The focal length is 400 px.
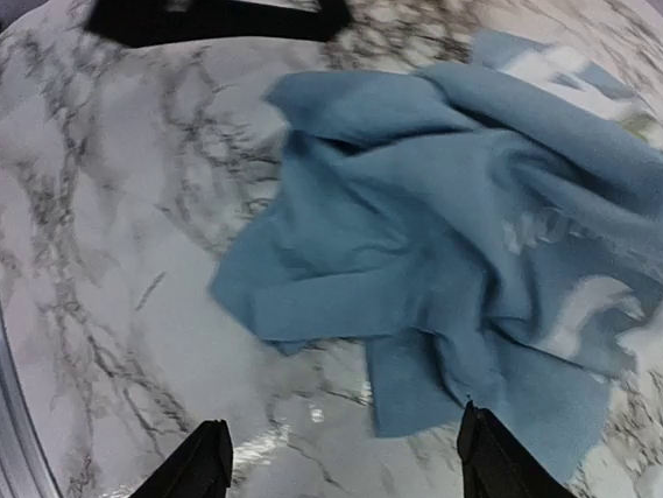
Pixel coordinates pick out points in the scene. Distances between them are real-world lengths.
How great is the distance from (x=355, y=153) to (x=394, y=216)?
36 mm

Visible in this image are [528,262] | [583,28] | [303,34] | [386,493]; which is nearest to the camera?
[303,34]

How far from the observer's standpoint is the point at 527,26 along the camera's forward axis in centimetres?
28.2

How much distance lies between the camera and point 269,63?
0.270m

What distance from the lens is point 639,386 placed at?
18.8 cm

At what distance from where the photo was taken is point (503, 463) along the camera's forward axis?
7.0 centimetres

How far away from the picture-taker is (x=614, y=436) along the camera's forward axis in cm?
18.0

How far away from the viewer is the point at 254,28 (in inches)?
4.84

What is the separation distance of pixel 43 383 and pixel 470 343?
9.86 inches

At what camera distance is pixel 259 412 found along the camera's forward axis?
0.195 m

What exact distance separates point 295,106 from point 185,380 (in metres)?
0.155

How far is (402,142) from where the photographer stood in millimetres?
174

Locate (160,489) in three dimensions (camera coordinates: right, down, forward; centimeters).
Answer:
(-3.3, 4.6, 6.3)

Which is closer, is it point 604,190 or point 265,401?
point 604,190

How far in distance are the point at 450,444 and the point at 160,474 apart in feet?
0.536

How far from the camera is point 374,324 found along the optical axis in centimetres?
19.1

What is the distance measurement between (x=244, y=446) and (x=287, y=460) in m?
0.024

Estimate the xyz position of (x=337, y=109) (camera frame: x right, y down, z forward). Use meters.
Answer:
(0.003, -0.065, 0.178)

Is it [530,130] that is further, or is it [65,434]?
[65,434]

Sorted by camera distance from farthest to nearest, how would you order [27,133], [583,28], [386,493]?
[583,28]
[27,133]
[386,493]

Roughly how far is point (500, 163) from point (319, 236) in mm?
93

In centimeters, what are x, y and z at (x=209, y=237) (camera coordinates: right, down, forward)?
(-7.1, -0.7, 22.7)

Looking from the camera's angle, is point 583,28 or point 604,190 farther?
point 583,28
